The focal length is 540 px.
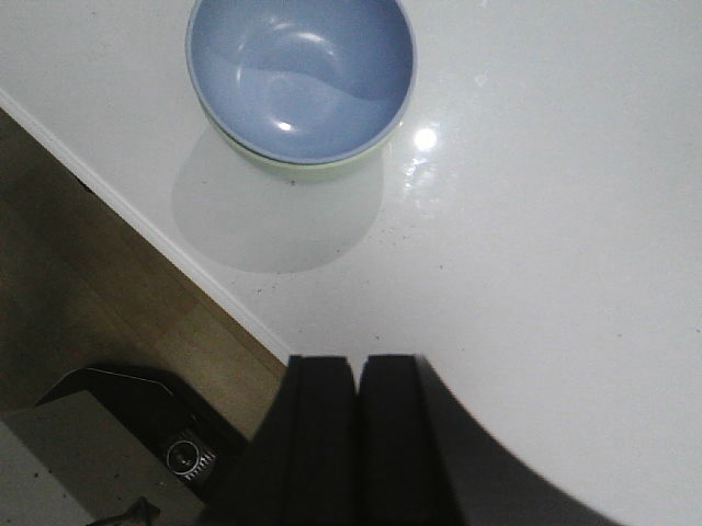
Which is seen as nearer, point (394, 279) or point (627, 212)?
point (394, 279)

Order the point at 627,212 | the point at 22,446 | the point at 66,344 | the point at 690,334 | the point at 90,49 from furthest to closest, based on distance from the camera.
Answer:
the point at 66,344, the point at 22,446, the point at 90,49, the point at 627,212, the point at 690,334

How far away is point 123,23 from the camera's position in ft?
1.345

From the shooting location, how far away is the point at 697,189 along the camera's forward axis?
1.262ft

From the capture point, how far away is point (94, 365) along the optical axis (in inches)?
40.72

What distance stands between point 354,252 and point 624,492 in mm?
211

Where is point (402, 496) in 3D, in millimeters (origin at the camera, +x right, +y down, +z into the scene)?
(8, 35, 77)

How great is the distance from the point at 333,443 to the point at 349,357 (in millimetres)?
249

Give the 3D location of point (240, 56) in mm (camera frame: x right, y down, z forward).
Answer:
(-70, -127, 356)

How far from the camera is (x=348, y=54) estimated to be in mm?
370

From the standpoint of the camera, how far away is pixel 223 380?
105.2 centimetres

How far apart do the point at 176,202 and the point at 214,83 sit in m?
0.082

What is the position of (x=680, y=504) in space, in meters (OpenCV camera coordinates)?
(0.192, 0.146, 0.312)

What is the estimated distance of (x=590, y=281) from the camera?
35.6cm

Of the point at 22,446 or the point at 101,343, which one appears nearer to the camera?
the point at 22,446

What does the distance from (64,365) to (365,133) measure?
0.944m

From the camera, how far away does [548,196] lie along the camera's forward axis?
37.6 centimetres

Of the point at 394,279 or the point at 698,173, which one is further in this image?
the point at 698,173

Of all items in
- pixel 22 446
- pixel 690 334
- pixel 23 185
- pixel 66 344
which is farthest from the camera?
pixel 23 185

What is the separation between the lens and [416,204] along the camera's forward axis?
14.55 inches

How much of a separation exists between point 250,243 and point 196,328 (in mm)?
786

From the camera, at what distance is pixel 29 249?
1.129 m

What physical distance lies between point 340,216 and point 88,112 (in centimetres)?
19.3
